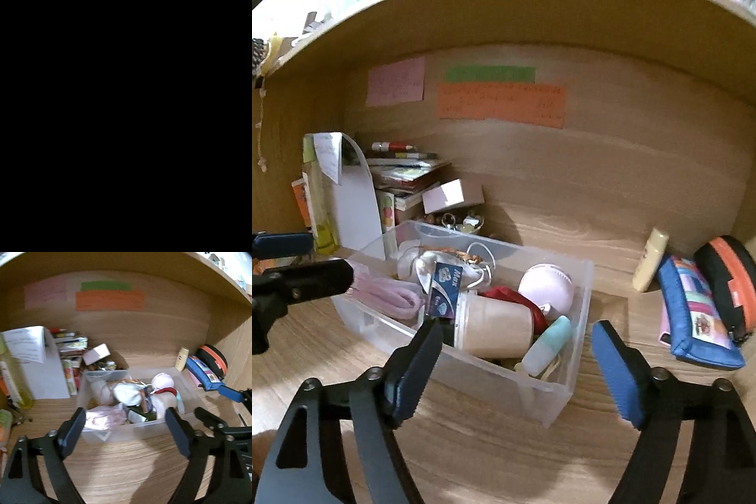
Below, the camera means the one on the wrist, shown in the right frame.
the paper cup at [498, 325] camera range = 0.207 meters
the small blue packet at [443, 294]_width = 0.025 meters
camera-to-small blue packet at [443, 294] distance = 0.206 meters
